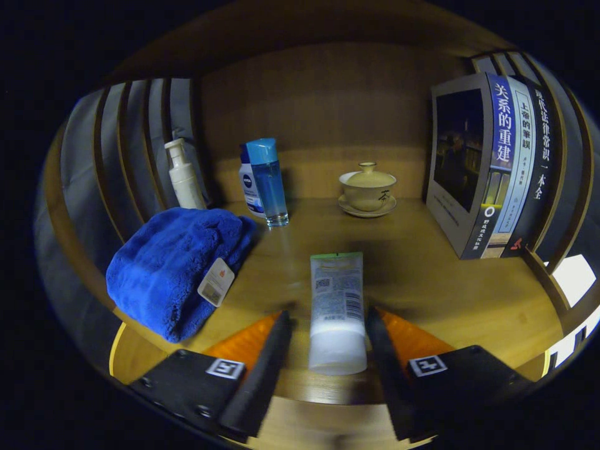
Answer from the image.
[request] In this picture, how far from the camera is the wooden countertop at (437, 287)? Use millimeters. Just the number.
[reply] 184
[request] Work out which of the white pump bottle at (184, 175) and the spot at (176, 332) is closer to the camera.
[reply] spot at (176, 332)
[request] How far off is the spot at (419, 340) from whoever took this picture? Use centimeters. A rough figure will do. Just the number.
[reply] 8
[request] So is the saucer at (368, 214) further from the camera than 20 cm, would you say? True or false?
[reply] True.
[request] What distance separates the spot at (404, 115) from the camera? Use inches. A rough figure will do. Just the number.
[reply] 10
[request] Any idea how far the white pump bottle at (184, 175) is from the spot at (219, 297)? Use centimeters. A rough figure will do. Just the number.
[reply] 22
